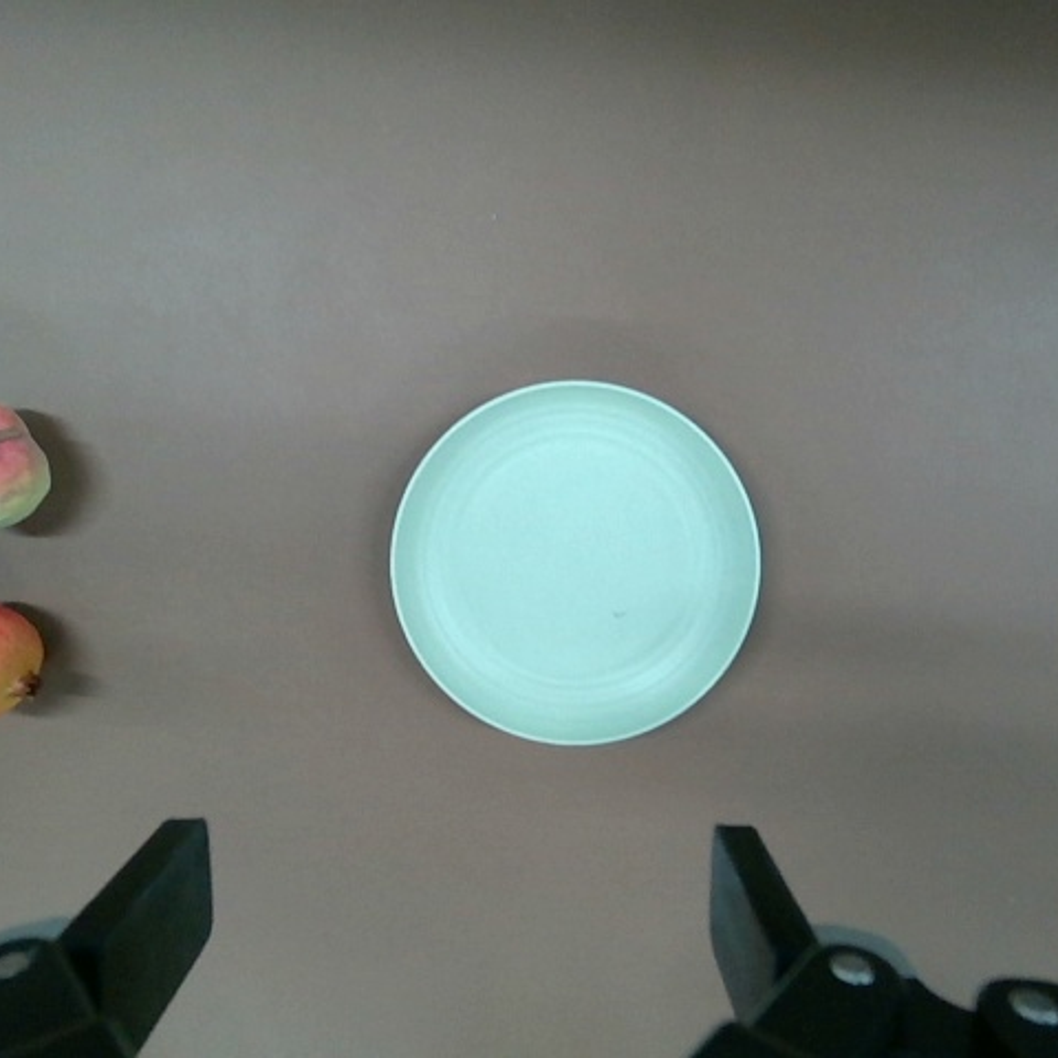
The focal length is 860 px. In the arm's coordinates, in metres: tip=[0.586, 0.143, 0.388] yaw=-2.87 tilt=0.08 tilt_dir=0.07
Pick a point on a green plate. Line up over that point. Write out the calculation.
Green plate: at (576, 565)
Where the gripper would land: (547, 564)
Gap right in the image ≈ 0.017 m
Gap up in the image ≈ -0.001 m
Image right, in the arm's axes = (cos(yaw), sin(yaw)) = (cos(-2.87), sin(-2.87)) = (-0.963, -0.268)
Image up, in the arm's axes = (-sin(yaw), cos(yaw)) = (0.268, -0.963)
Move = gap right × image right + gap up × image up = 0.017 × (-0.963, -0.268) + (-0.001) × (0.268, -0.963) = (-0.017, -0.004) m
Goal = tip + move = (0.586, 0.143) + (-0.017, -0.004) = (0.569, 0.139) m
Distance to move = √((-0.017)² + (-0.004)²) = 0.017 m
Already lined up (within 0.02 m)? 0.017 < 0.02, so yes
